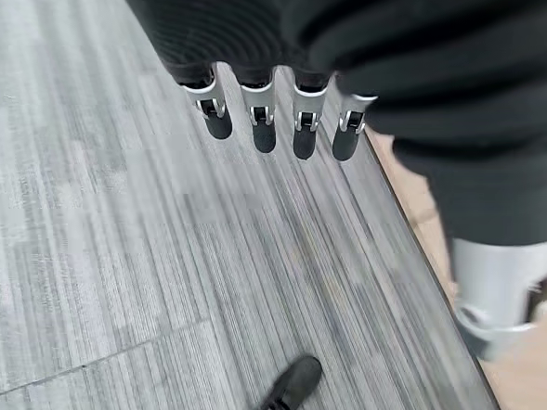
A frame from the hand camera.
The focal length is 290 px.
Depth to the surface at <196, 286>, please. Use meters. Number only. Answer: 0.576
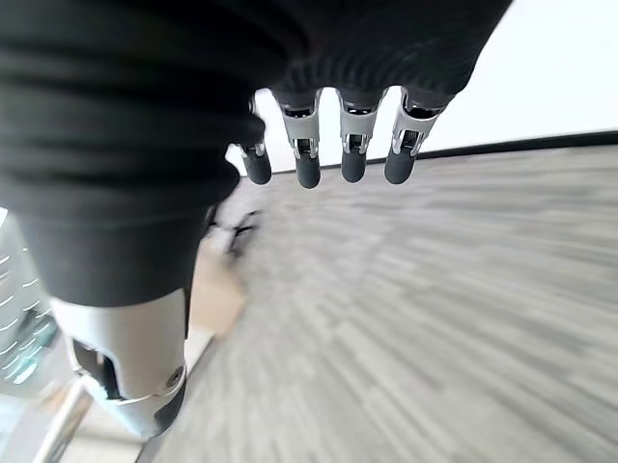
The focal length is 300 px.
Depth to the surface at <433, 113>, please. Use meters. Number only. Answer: 0.102
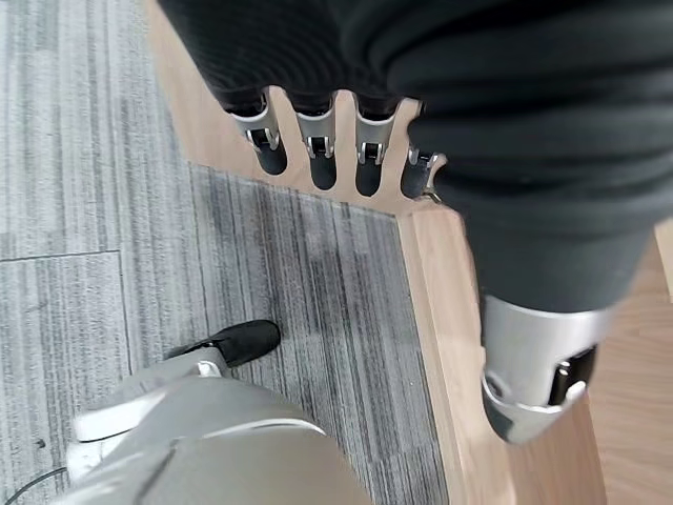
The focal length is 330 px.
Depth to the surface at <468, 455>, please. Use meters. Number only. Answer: 0.600
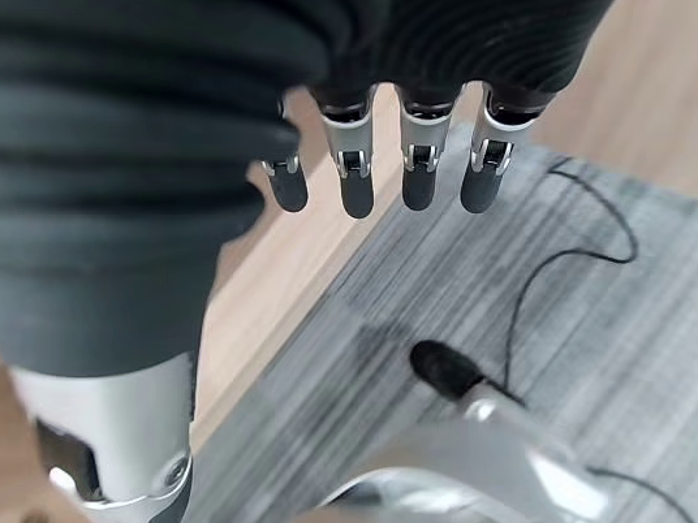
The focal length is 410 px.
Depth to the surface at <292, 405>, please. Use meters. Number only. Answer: 0.631
